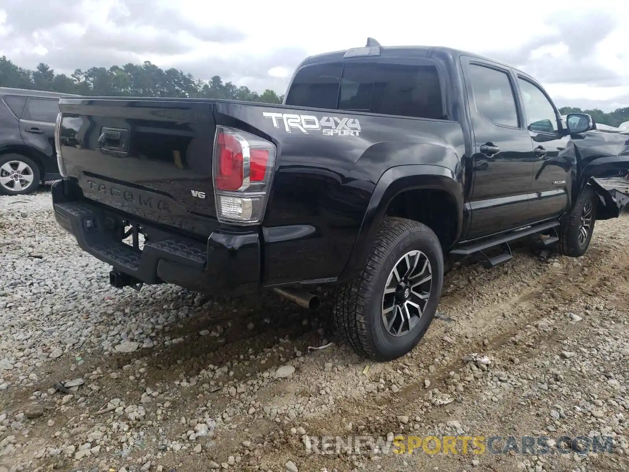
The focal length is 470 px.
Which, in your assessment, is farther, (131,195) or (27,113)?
(27,113)

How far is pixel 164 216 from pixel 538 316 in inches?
119

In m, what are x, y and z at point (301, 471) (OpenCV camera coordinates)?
(-0.06, 1.07, 2.12)

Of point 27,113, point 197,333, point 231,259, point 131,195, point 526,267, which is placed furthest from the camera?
point 27,113

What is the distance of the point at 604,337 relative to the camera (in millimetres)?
3402

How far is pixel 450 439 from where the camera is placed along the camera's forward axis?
234 cm

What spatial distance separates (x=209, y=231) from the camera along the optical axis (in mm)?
2266

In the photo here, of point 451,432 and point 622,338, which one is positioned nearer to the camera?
point 451,432

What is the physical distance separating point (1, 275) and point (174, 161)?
290 centimetres

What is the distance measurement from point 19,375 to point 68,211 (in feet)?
3.31

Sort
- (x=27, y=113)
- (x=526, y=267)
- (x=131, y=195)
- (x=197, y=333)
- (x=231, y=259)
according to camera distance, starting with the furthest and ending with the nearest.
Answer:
1. (x=27, y=113)
2. (x=526, y=267)
3. (x=197, y=333)
4. (x=131, y=195)
5. (x=231, y=259)

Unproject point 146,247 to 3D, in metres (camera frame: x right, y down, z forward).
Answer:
(-0.86, 0.06, 2.39)

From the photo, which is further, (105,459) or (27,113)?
(27,113)

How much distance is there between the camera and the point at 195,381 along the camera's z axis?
2.74 m

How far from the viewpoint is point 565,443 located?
231 centimetres

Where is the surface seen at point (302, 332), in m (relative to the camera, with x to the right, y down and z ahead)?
(-0.08, 0.69, 3.33)

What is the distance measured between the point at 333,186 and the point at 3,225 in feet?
16.8

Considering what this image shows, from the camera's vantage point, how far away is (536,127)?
13.9ft

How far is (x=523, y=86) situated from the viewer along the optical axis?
167 inches

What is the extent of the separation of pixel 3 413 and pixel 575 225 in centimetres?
530

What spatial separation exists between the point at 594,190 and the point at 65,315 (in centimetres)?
553

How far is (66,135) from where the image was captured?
9.86ft

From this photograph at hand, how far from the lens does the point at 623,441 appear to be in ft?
7.61
